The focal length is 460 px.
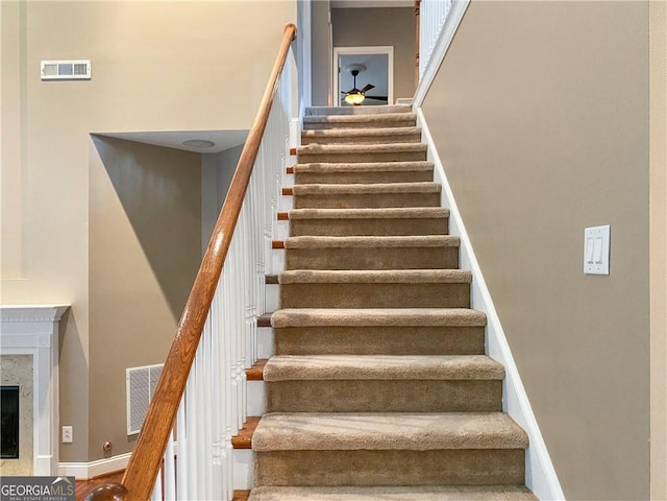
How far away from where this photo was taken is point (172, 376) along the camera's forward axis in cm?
104

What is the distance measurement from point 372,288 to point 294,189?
935 millimetres

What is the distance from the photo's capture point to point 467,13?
2250 mm

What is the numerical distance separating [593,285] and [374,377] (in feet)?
2.78

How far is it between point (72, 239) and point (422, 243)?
9.20 ft

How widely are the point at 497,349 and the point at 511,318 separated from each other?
162mm

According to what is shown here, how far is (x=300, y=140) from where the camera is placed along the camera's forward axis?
3.57 m

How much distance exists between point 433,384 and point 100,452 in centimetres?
313

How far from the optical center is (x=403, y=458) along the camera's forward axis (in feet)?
5.02

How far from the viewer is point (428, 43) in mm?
3363

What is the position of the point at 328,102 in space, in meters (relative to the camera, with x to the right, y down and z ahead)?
(-0.06, -1.87, 5.82)

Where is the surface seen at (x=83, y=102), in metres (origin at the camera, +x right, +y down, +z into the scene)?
(-1.93, -1.14, 3.55)

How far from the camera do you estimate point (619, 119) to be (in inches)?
40.3

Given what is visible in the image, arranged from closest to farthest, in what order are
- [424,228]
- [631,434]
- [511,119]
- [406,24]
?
[631,434] < [511,119] < [424,228] < [406,24]

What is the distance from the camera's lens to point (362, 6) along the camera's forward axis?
6.60 metres

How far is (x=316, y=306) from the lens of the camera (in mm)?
2170

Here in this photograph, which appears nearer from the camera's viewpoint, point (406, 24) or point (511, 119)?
point (511, 119)

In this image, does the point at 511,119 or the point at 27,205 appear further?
the point at 27,205

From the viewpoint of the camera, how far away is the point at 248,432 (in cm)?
154

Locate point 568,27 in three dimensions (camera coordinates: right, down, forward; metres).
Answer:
(0.64, -0.60, 1.24)

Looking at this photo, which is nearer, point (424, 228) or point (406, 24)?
point (424, 228)

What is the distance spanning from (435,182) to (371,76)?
574cm

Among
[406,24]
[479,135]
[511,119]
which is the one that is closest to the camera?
[511,119]
